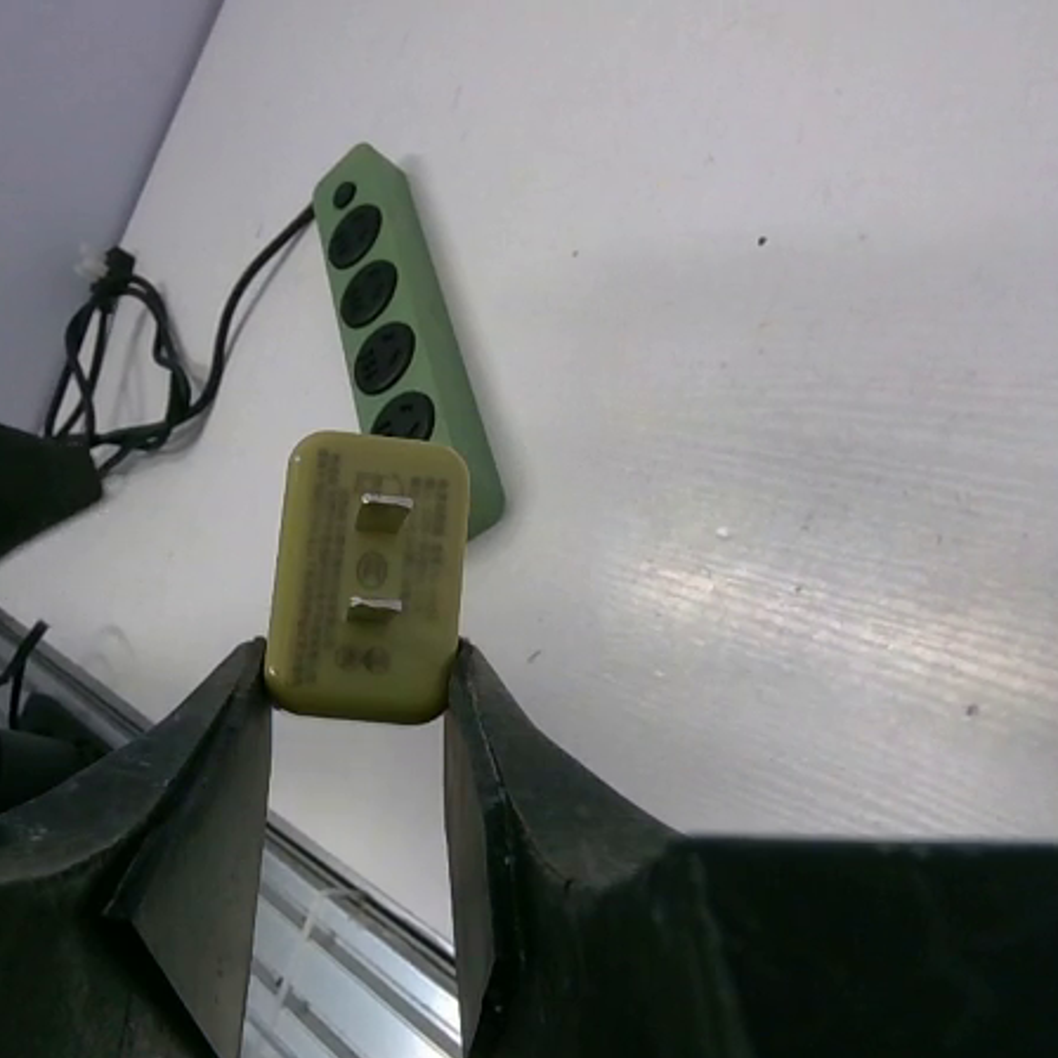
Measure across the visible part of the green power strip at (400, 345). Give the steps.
Real span ≈ 5.1 cm
Edge pixels: (348, 362), (452, 329)
Apparent span = √((452 - 348)² + (362 - 329)²) = 109 px
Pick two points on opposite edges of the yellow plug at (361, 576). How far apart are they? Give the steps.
Real span ≈ 2.5 cm
Edge pixels: (278, 567), (459, 588)
Apparent span = √((459 - 278)² + (588 - 567)²) = 182 px
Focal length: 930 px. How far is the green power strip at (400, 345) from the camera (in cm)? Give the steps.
Distance from the camera = focal length × real span / apparent span = 930 × 5.1 / 109 = 43.5 cm
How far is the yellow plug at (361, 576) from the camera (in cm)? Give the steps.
Distance from the camera = focal length × real span / apparent span = 930 × 2.5 / 182 = 12.8 cm
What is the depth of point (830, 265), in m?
0.318
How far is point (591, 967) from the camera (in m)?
0.031
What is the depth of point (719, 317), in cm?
34.3
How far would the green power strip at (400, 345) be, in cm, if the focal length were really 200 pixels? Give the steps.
Distance from the camera = focal length × real span / apparent span = 200 × 5.1 / 109 = 9.4 cm
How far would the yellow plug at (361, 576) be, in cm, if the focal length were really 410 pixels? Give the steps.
Distance from the camera = focal length × real span / apparent span = 410 × 2.5 / 182 = 5.6 cm
